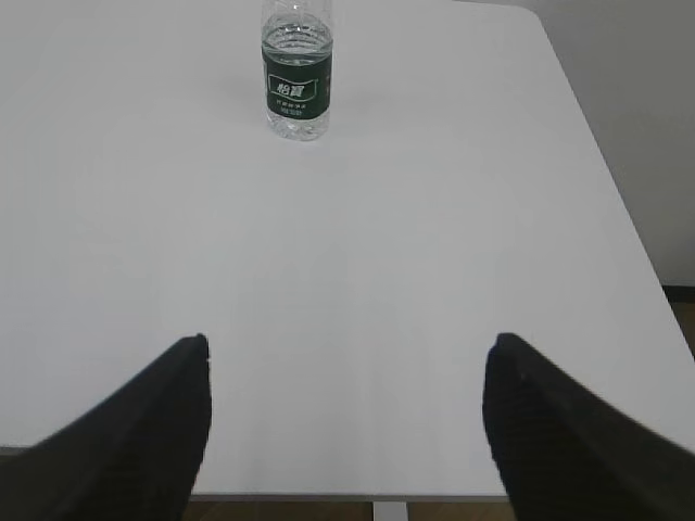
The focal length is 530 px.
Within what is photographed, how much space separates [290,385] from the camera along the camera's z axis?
0.35 meters

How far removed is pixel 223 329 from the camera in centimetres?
36.9

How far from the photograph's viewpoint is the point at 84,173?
447 mm

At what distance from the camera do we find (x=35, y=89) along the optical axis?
503mm

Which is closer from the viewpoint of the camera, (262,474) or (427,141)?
(262,474)

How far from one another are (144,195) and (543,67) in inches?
18.15

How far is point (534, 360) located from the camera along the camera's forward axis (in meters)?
0.10

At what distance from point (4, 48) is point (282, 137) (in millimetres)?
297

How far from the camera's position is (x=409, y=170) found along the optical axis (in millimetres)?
492

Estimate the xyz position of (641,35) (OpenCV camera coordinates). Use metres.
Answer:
(0.395, -0.279, 0.728)

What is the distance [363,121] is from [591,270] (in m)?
0.25

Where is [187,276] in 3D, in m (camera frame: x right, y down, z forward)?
(-0.120, 0.026, 0.395)

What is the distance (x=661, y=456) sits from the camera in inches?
2.83

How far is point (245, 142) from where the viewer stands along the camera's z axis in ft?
1.62

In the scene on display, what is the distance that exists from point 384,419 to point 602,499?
28.0cm

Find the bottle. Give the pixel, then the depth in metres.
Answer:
[298, 77], 0.445 metres

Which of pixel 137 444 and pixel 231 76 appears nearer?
pixel 137 444

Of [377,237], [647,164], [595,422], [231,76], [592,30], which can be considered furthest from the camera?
[647,164]
